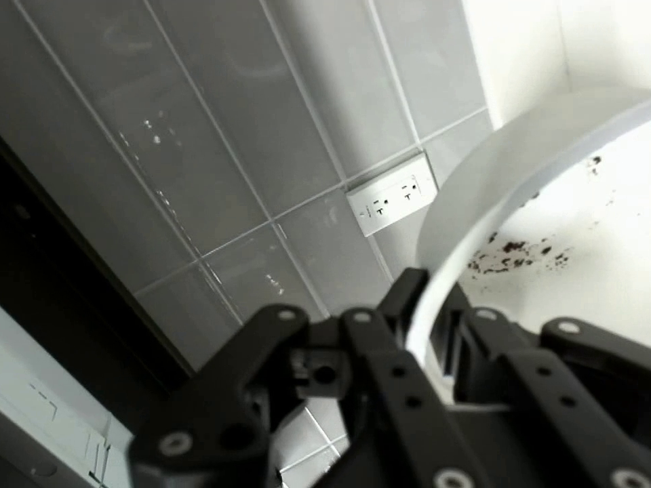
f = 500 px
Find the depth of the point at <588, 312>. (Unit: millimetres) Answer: Roughly 216 mm.
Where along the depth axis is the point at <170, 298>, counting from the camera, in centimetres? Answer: Roughly 62.1 cm.
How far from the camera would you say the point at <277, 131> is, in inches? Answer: Roughly 22.3 in.
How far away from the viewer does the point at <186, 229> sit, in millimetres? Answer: Roughly 588 mm.
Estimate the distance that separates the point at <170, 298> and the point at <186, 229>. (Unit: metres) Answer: Roughly 0.096 m.
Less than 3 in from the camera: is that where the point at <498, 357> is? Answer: No.
